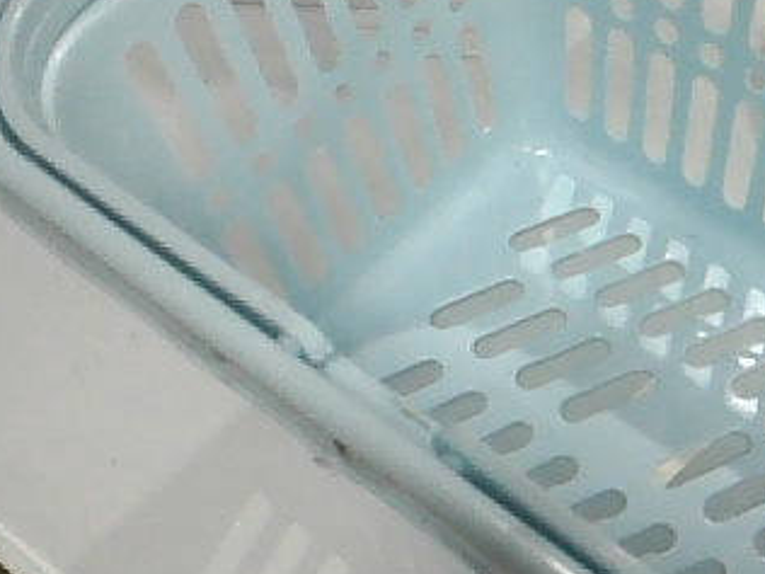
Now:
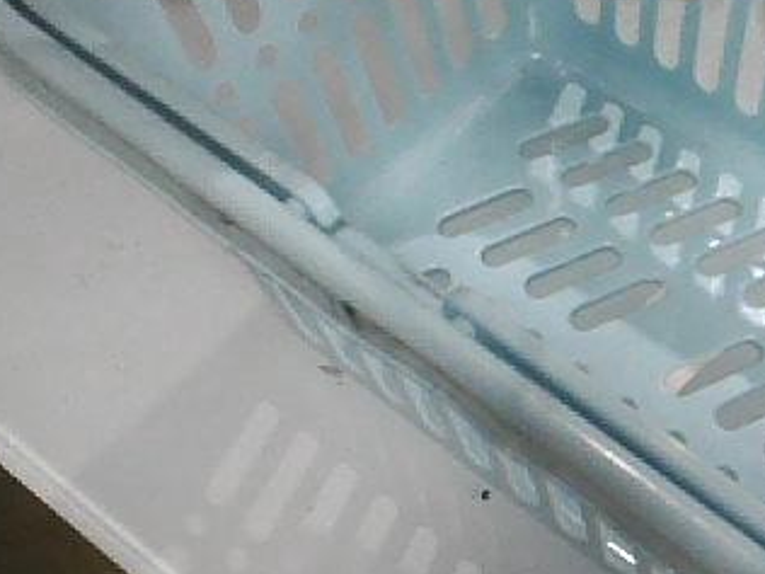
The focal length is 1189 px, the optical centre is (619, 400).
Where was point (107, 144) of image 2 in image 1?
[105, 276]
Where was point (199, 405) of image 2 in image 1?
[193, 498]
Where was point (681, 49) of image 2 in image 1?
[669, 146]
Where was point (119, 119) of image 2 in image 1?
[117, 255]
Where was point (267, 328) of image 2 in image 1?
[261, 419]
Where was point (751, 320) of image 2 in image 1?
[739, 411]
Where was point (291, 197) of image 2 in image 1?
[283, 333]
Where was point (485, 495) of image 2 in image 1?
out of view
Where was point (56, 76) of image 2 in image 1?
[56, 211]
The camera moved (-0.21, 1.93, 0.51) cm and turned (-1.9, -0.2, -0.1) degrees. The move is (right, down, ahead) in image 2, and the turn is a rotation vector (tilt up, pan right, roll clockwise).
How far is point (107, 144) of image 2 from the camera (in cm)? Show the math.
In image 1: (105, 276)
Lens distortion: small
Corrected for the turn = (105, 276) rotated by (1.9, 0.2, 0.1) degrees = (108, 235)
Shift in y = 235 - 144 = 91 px
Pixels from centre = 235 - 400 = -165 px
Depth = (focal length · move down - pixels from centre · move ahead) / shift = (1189 · 1.93 - (-165) · 0.51) / 91 = (2294.77 - (-84.15)) / 91 = 2378.92 / 91 = 26.1 cm
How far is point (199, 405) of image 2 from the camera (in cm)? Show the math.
In image 1: (193, 498)
Lens distortion: small
Corrected for the turn = (193, 498) rotated by (1.9, 0.2, 0.1) degrees = (198, 458)
Shift in y = 458 - 405 = 53 px
Pixels from centre = 458 - 400 = 58 px
Depth = (focal length · move down - pixels from centre · move ahead) / shift = (1189 · 1.93 - 58 · 0.51) / 53 = (2294.77 - 29.58) / 53 = 2265.19 / 53 = 42.7 cm
